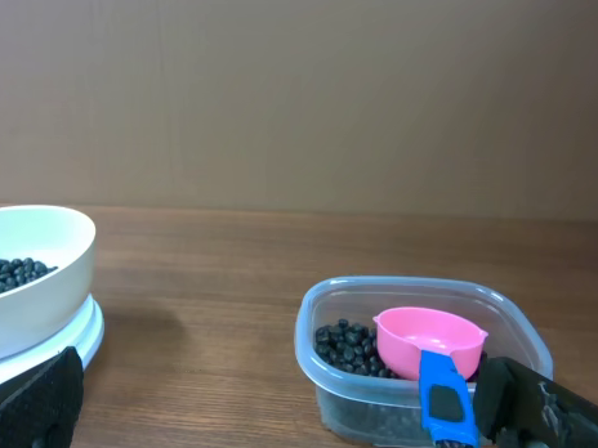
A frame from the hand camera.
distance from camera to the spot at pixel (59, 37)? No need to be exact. Roughly 0.55 m from the viewpoint.
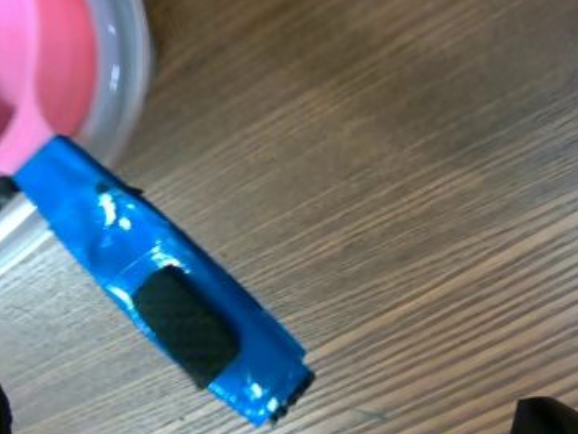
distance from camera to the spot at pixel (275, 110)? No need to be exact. Roughly 0.19 m from the viewpoint.
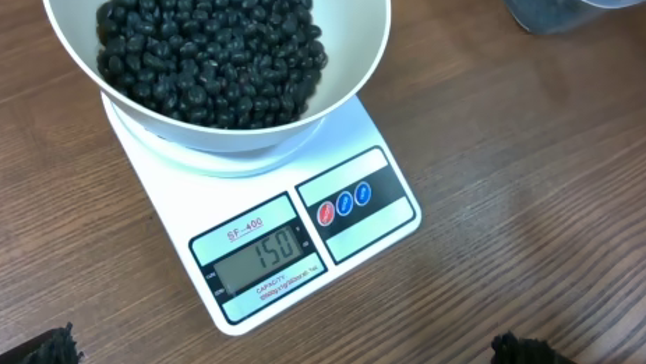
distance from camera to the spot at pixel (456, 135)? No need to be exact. Roughly 0.35 m from the viewpoint.
